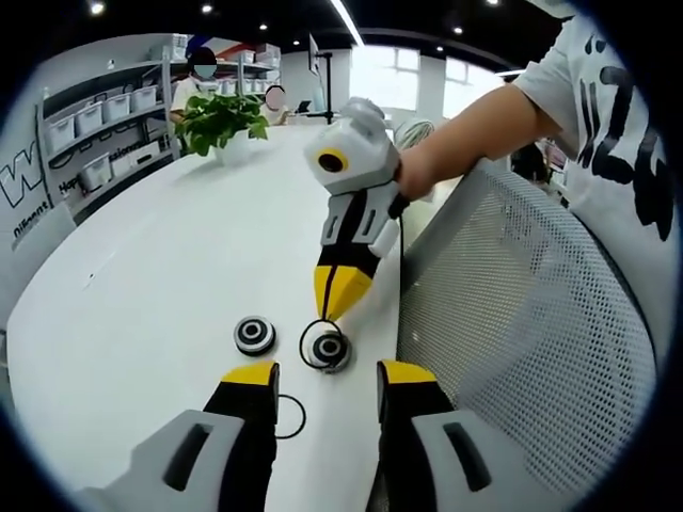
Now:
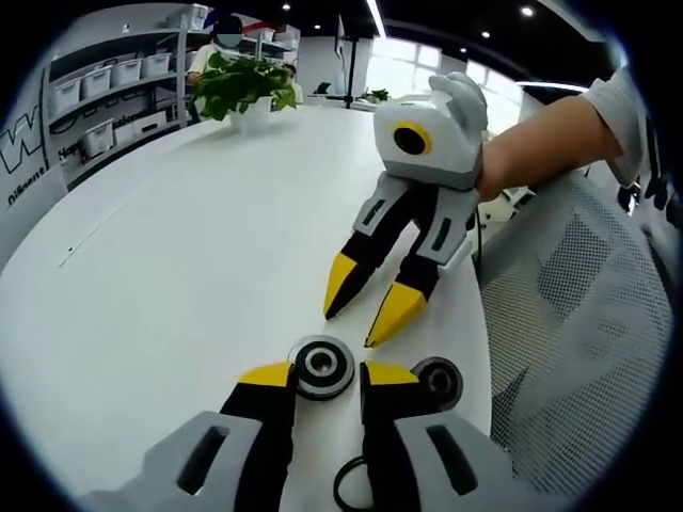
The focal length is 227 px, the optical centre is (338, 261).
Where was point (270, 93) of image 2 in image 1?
[245, 126]
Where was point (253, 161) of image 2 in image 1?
[231, 193]
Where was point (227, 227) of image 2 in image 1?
[209, 251]
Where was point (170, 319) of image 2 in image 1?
[171, 313]
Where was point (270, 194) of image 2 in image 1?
[241, 222]
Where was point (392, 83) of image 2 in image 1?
[375, 90]
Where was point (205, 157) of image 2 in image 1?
[194, 192]
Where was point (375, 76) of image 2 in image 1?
[357, 85]
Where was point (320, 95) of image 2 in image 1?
[301, 114]
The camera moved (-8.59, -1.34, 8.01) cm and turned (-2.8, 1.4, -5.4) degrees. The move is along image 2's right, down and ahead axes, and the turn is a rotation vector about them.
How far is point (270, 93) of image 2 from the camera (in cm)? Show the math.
In image 1: (245, 126)
Lens distortion: too large to triangulate
Depth ≈ 55.0 cm
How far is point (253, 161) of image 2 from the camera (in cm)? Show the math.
In image 1: (231, 193)
Lens distortion: too large to triangulate
Depth ≈ 41.2 cm
